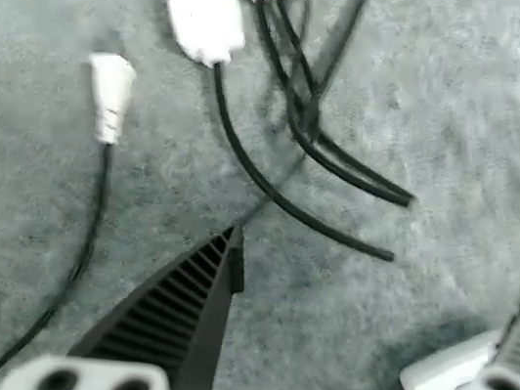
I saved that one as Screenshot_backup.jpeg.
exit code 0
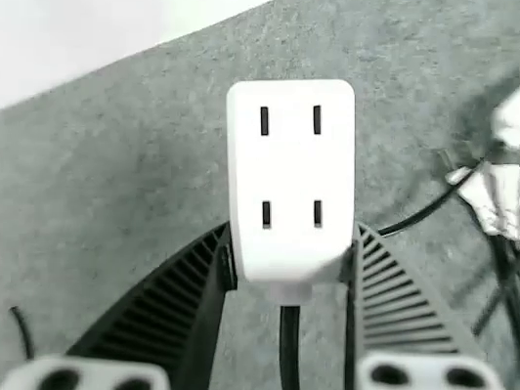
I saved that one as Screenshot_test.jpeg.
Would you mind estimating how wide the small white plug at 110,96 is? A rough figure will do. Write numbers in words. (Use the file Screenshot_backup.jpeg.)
Eighteen millimetres.
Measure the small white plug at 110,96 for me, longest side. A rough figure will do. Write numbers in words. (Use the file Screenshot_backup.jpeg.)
Thirty-six millimetres.
